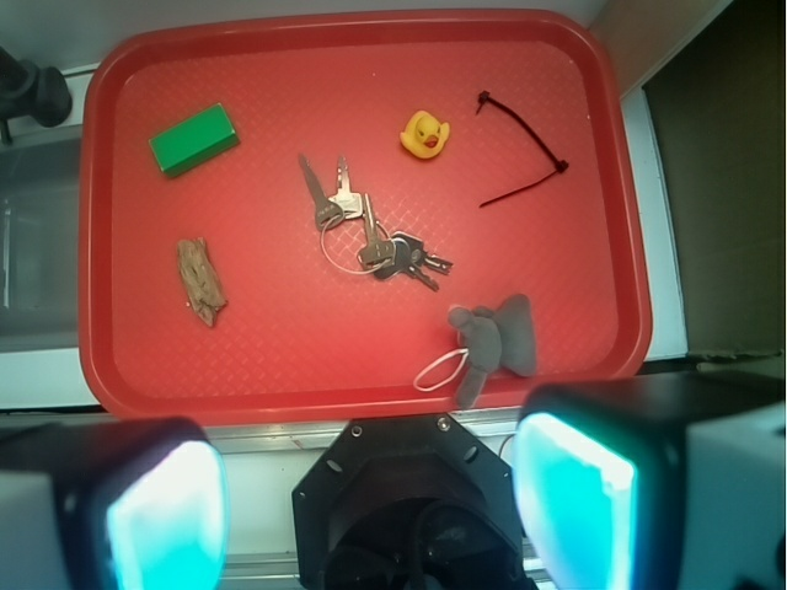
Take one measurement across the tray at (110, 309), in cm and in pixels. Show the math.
Physical size ≈ 40.0 cm
Opposite edges: (81, 231), (634, 201)
Apparent size = √((634 - 81)² + (231 - 201)²) = 554 px
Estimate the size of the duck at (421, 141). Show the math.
Physical size ≈ 3.1 cm
Opposite edges: (414, 155), (434, 117)
Apparent size = √((434 - 414)² + (155 - 117)²) = 43 px
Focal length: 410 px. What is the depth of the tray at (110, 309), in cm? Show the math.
Depth = focal length × physical size / apparent size = 410 × 40.0 / 554 = 29.6 cm
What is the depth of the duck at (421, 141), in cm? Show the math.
Depth = focal length × physical size / apparent size = 410 × 3.1 / 43 = 29.6 cm
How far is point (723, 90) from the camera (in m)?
0.238
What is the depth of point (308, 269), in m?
0.287
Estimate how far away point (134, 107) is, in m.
0.292
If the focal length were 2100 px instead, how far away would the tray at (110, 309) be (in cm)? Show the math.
Depth = focal length × physical size / apparent size = 2100 × 40.0 / 554 = 151.6 cm
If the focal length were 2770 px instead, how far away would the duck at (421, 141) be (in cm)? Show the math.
Depth = focal length × physical size / apparent size = 2770 × 3.1 / 43 = 199.7 cm
